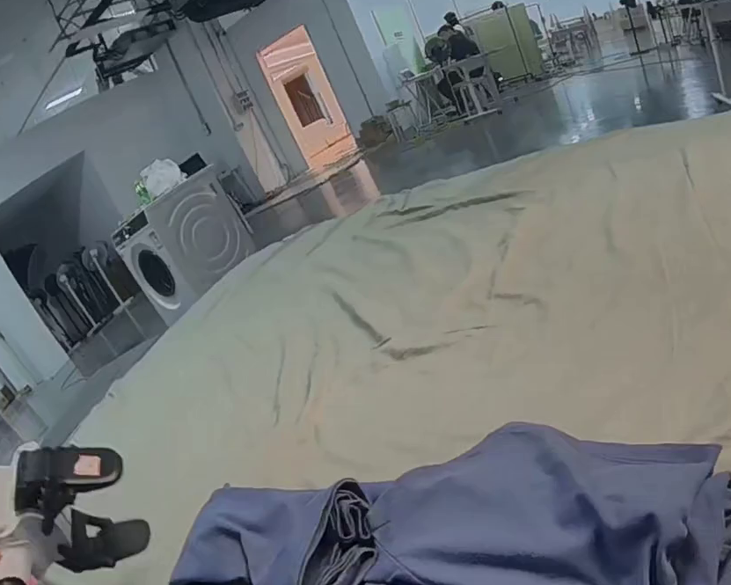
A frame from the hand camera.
Is the camera more than 500 centimetres away from the spot at pixel <666, 113>? Return a boolean.
Answer:
false
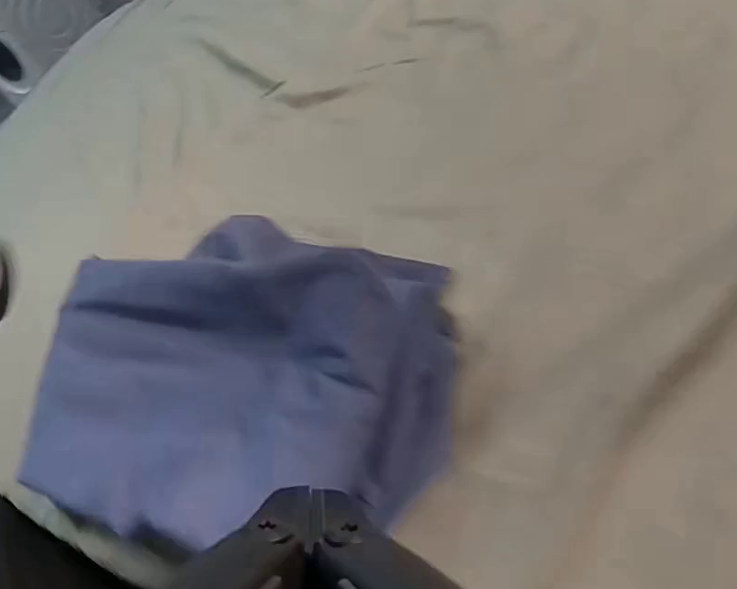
Is the camera more than 30 centimetres away from the spot at pixel <219, 68>? Return a boolean.
Answer:
true
